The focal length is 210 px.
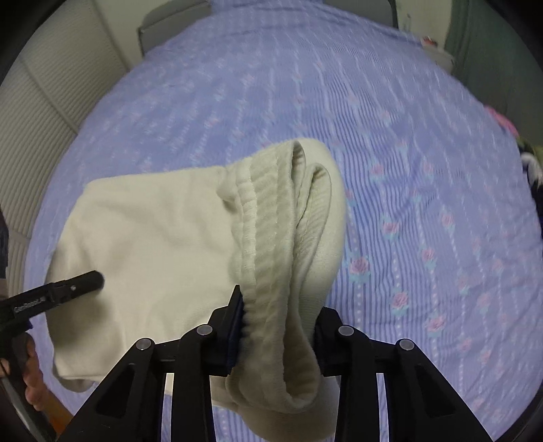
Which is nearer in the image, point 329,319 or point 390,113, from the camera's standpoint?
point 329,319

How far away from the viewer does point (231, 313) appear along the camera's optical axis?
0.282ft

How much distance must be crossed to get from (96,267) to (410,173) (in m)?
0.403

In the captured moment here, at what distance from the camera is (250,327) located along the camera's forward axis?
87 millimetres

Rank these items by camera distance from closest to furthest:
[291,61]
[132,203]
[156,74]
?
1. [132,203]
2. [291,61]
3. [156,74]

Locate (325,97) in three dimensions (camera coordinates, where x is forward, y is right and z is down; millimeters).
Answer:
(321, 95, -254)

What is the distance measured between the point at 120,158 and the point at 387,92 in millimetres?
581

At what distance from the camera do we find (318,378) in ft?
0.240

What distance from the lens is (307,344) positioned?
79mm

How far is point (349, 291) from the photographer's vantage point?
0.668ft

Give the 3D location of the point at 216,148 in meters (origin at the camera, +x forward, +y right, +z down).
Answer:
(0.292, -0.088, -0.131)

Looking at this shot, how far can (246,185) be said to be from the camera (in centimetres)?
11.3

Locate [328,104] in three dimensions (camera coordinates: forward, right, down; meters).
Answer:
(0.313, 0.096, -0.232)

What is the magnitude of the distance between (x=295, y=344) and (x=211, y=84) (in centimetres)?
51.5

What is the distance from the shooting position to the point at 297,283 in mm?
92

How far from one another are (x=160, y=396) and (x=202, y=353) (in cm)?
2.5

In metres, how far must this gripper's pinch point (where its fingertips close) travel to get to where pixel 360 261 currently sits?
0.124

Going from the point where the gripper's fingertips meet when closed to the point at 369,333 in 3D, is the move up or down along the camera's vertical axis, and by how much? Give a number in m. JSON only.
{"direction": "down", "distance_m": 0.066}

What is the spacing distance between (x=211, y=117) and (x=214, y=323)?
360 millimetres

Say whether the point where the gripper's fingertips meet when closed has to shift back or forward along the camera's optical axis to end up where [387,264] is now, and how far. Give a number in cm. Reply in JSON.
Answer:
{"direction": "forward", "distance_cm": 7.8}

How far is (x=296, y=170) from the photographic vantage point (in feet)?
0.364

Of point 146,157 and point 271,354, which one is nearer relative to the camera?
point 271,354

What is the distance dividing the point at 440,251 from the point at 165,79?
31.95 inches

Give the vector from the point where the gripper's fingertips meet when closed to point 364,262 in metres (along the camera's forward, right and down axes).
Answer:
(0.082, 0.096, -0.007)

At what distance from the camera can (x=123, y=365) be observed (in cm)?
4.9

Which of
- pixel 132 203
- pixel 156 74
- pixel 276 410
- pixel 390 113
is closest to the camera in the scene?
pixel 276 410

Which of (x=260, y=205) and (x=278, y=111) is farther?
(x=278, y=111)
